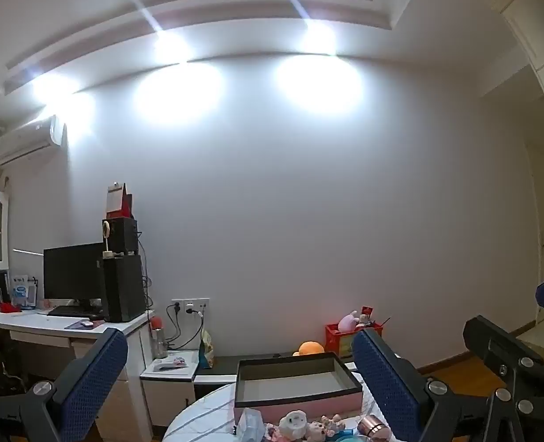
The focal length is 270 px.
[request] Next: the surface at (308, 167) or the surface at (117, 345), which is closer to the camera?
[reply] The surface at (117, 345).
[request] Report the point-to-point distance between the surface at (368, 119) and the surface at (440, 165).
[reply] About 69 cm, straight-line.
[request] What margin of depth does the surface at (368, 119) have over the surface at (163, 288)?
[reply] It's 25 cm farther away.
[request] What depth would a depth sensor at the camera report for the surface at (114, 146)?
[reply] The surface at (114, 146) sits about 167 cm away.
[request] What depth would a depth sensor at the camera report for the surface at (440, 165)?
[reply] It's 186 cm away.
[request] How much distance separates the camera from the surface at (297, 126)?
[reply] Close to 178 cm.
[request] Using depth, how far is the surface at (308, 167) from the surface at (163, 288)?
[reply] Approximately 122 cm.
